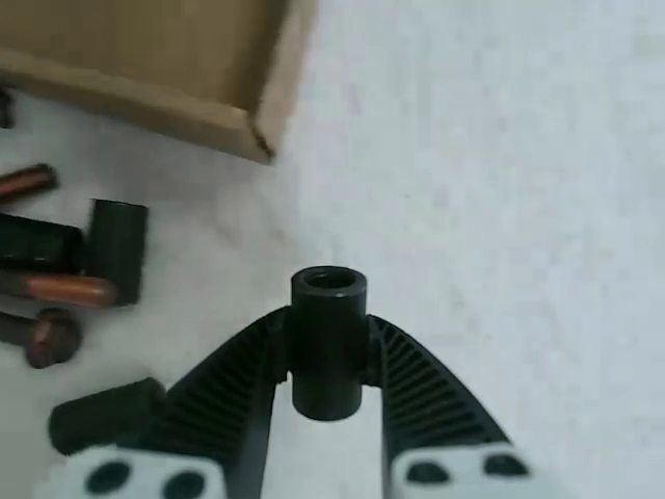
The span of the black sleeve from edge to edge is 20mm.
Measured end to end, the black sleeve is approximately 40mm.
From the look of it, the black sleeve is 114mm from the camera.
